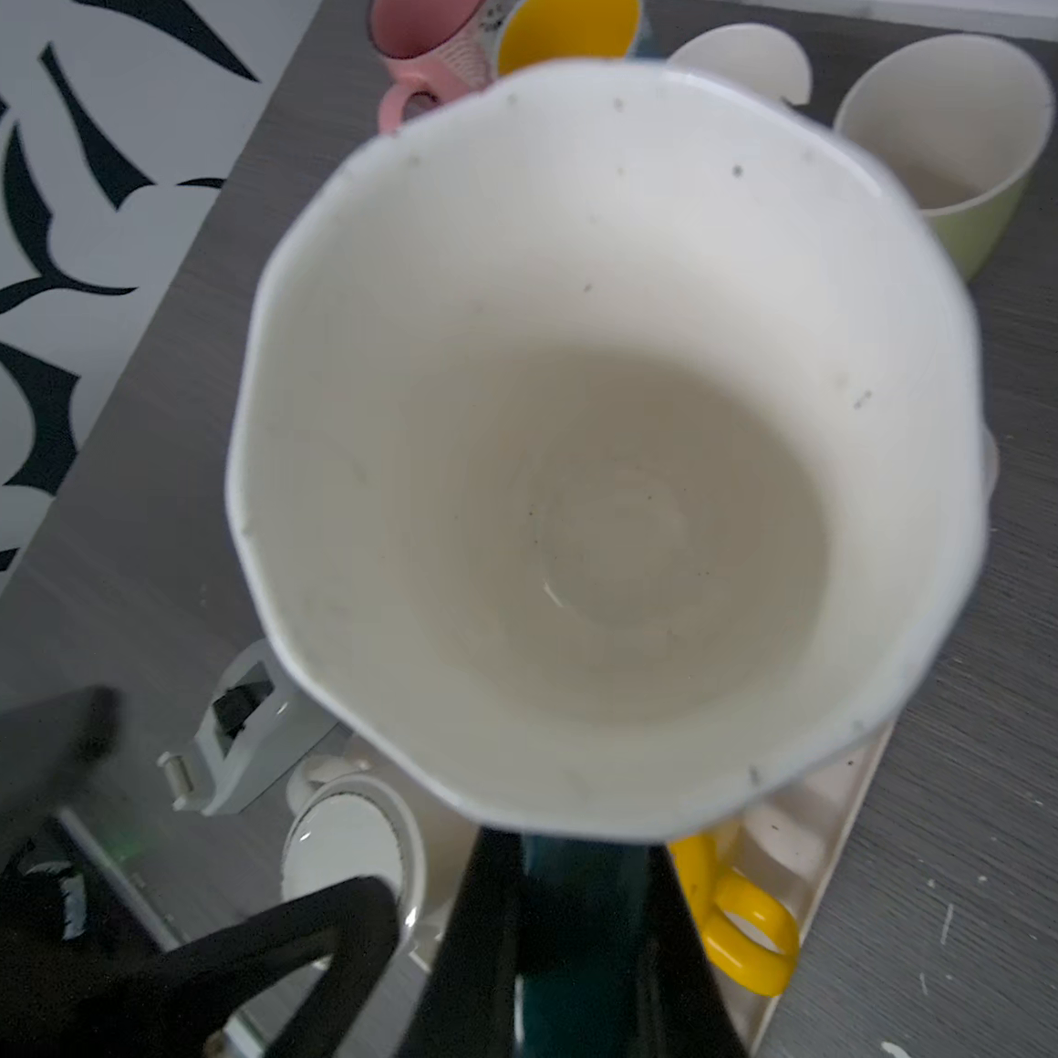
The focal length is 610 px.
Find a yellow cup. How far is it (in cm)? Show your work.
Pixel: (580, 15)
Opposite edges: (503, 26), (643, 8)
Span in pixels = sqrt((643 - 503)**2 + (26 - 8)**2) = 141 px
True span ~ 7.5 cm
Distance = focal length * true span / span in pixels = 610 * 7.5 / 141 = 32.4 cm
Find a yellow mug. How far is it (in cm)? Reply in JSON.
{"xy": [720, 892], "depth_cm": 24.0}
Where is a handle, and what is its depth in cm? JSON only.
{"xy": [403, 90], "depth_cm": 35.7}
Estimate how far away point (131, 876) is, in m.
0.434
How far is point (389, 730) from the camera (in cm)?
6.2
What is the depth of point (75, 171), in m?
0.527
